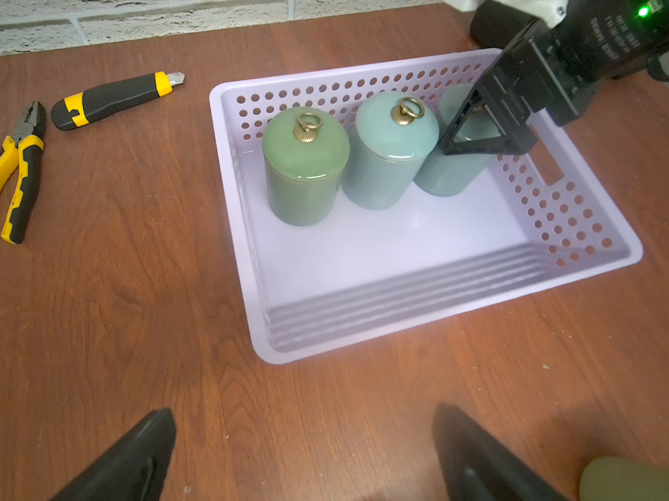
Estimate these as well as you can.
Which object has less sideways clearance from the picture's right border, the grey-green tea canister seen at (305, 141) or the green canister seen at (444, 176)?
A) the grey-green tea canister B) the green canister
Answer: B) the green canister
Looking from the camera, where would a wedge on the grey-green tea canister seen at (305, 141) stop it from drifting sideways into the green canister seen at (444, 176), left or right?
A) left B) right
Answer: B) right
